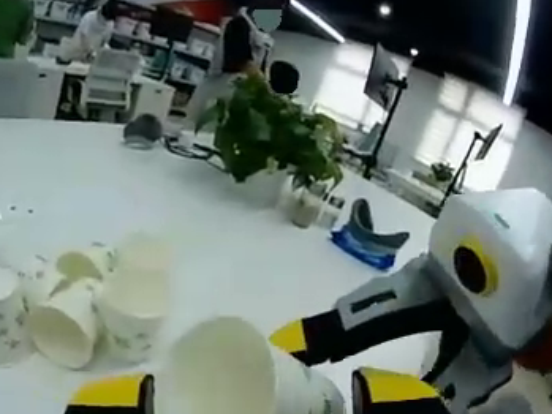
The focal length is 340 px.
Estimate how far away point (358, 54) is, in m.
5.041
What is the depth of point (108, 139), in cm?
95.7
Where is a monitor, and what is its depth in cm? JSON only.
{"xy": [385, 76], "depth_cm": 198.9}
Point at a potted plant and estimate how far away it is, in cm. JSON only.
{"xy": [268, 141], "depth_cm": 76.4}
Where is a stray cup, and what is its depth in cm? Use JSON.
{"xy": [60, 323], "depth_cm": 26.5}
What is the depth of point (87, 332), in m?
0.271
